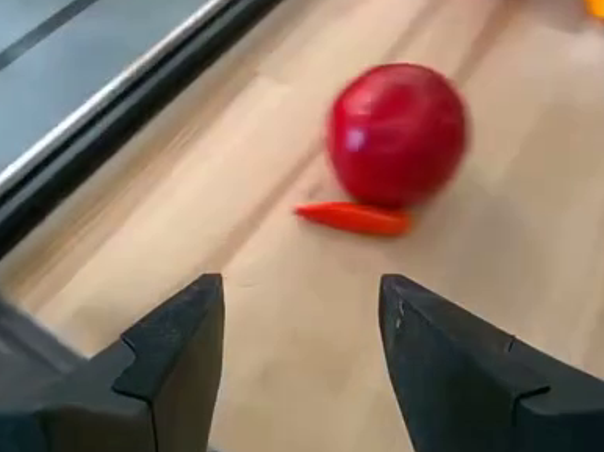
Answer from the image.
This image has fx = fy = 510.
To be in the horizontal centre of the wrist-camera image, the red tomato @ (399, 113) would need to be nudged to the left.
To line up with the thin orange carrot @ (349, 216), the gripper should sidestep right.
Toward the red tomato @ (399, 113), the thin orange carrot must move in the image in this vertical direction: up.
